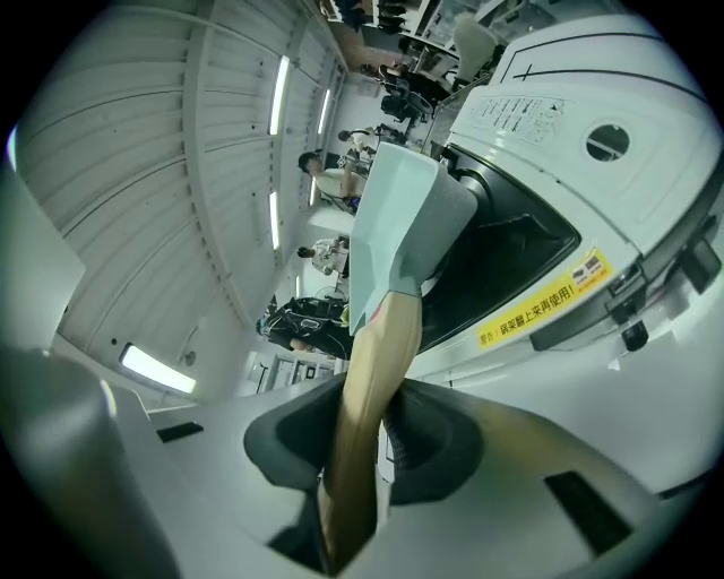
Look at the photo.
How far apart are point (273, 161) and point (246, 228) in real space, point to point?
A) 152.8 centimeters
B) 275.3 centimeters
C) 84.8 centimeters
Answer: A
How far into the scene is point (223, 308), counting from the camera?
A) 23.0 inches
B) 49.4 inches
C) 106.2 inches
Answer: C
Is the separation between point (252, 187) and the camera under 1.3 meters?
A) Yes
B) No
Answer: B
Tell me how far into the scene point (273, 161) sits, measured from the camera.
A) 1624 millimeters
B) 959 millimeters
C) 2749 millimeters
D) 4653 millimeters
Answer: C
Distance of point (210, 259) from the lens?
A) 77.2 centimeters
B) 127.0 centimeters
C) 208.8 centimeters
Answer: C
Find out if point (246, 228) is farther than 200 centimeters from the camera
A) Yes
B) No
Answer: A
